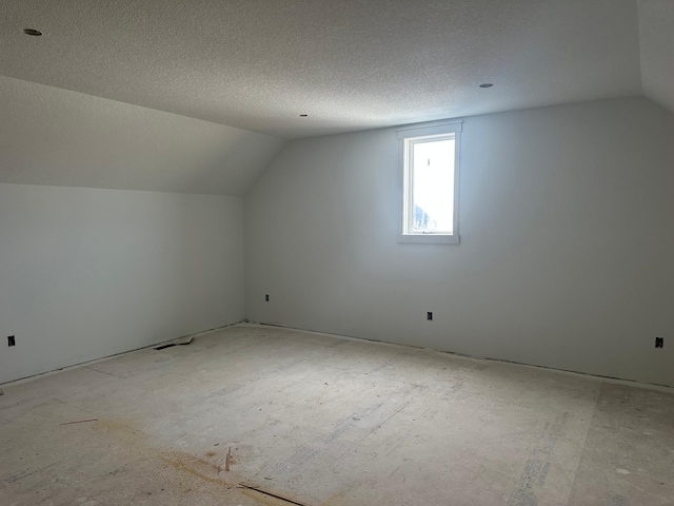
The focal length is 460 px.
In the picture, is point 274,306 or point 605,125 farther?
point 274,306

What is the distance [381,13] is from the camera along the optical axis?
82.2 inches

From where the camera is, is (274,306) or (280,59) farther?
(274,306)

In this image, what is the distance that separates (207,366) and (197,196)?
2.16m

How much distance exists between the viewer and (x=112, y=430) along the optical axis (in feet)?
9.72

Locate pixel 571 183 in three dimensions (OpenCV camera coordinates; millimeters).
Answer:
(2023, -595, 3955)

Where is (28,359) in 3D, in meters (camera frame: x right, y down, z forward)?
(-2.66, 0.92, 3.96)

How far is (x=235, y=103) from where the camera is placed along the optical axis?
3.73 metres

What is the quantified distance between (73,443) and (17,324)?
1.65 metres

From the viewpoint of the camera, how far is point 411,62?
2773 mm

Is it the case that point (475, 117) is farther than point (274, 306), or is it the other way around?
point (274, 306)

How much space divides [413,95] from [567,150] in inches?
58.7

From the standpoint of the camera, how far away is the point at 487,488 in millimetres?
2299

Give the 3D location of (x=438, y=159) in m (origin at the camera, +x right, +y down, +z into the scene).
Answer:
(1.04, -0.96, 4.70)

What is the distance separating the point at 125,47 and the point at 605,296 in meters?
3.96

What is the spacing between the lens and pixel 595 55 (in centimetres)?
270

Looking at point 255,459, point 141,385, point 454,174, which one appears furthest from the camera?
point 454,174

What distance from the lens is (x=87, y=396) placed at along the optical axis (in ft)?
11.6

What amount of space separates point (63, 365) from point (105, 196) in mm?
1639

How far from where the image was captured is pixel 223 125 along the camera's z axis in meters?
4.61

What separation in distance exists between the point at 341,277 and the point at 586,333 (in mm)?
2542

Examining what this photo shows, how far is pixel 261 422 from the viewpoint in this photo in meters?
3.09

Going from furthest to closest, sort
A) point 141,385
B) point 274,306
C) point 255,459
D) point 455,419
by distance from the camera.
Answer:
1. point 274,306
2. point 141,385
3. point 455,419
4. point 255,459
